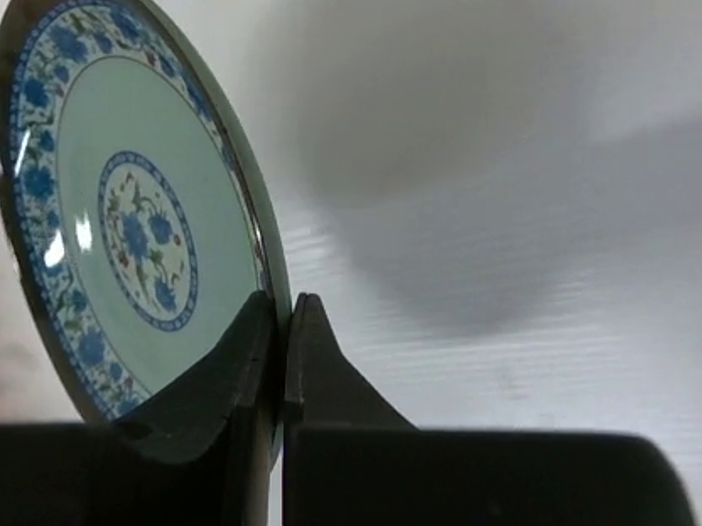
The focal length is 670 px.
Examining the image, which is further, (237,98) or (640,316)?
(237,98)

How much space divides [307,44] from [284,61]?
0.044 ft

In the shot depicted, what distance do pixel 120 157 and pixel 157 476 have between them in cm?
15.2

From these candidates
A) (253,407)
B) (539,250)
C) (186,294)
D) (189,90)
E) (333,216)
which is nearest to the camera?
(253,407)

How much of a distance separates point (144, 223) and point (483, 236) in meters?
0.119

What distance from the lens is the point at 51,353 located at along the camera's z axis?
22.1 cm

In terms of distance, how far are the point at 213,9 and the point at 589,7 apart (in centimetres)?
15.4

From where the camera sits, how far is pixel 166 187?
17.0 cm

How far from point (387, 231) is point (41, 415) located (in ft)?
0.961

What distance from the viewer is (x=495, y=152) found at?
0.229 m

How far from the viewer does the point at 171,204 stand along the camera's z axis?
172 millimetres

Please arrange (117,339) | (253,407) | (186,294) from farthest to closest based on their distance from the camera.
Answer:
(117,339), (186,294), (253,407)

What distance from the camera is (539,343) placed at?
0.239 meters

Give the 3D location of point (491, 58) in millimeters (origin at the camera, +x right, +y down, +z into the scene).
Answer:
(47, -69, 221)

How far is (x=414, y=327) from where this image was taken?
10.36 inches

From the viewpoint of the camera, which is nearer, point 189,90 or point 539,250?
point 189,90

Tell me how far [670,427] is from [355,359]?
0.118m

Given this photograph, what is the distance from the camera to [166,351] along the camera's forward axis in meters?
0.192

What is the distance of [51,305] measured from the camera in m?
0.218

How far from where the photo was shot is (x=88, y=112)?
179 millimetres

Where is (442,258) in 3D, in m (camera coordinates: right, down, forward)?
(0.034, -0.002, 0.249)

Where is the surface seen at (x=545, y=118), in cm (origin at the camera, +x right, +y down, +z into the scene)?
(6.3, -4.7, 21.7)

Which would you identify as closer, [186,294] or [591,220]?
[186,294]
